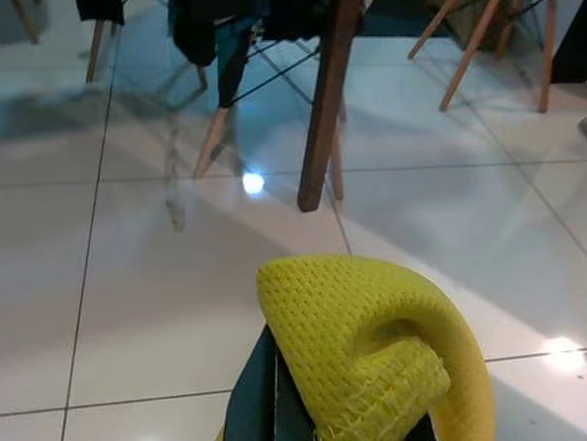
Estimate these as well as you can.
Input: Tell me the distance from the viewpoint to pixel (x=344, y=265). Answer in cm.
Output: 8.2cm
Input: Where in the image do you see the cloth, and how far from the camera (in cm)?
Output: (x=370, y=336), 7.5cm
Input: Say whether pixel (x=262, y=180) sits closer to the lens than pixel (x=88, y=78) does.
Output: Yes
